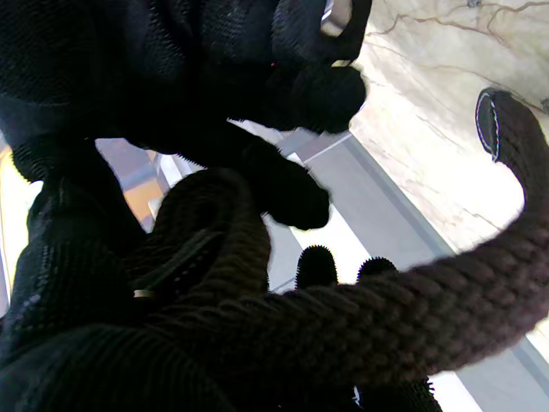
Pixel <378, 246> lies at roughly 42.7 cm from the camera.
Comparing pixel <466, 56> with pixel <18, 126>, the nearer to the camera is pixel <18, 126>.
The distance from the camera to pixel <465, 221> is 31.0 cm.
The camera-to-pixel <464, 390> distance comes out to 35.8 cm.
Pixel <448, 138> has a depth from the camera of 23.7 cm.
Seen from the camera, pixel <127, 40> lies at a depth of 10.6 cm.
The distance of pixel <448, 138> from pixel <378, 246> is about 21.6 cm.
